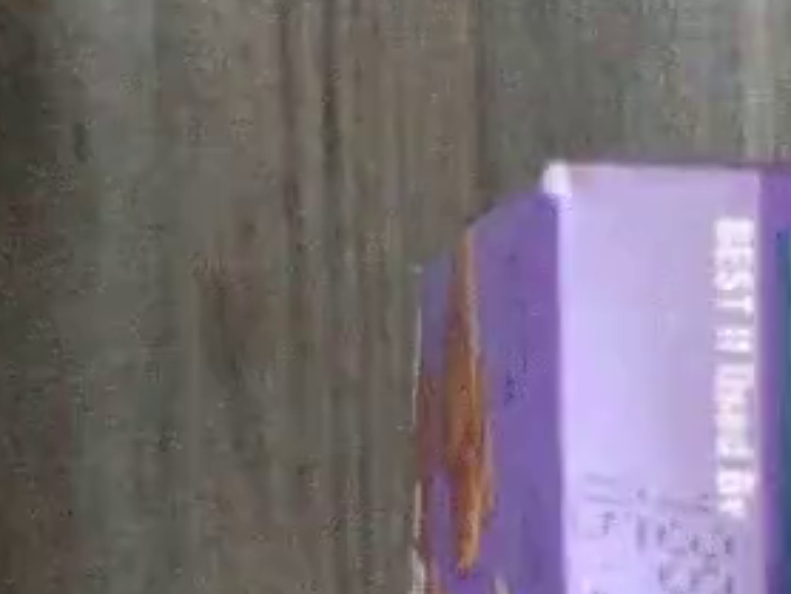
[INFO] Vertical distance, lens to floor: 21.2in
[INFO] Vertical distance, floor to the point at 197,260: 0.0in
